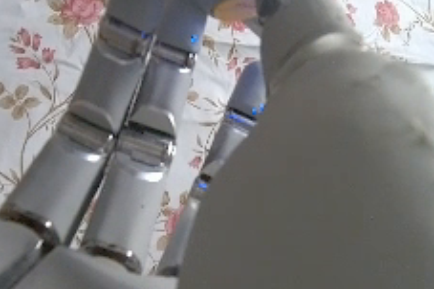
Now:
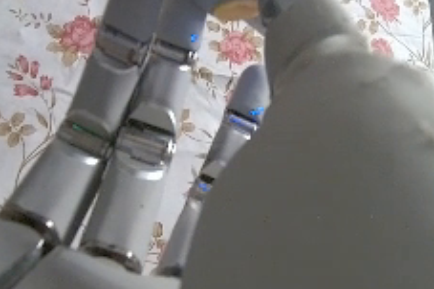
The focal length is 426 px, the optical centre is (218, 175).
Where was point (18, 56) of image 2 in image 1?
[19, 29]
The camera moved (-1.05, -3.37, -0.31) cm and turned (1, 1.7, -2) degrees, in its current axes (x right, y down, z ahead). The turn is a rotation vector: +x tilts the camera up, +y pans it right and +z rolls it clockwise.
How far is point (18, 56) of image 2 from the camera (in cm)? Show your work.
Match in image 1: (19, 29)
Lens distortion: small, but non-square pixels can throw off triangulation
Depth: about 60.3 cm
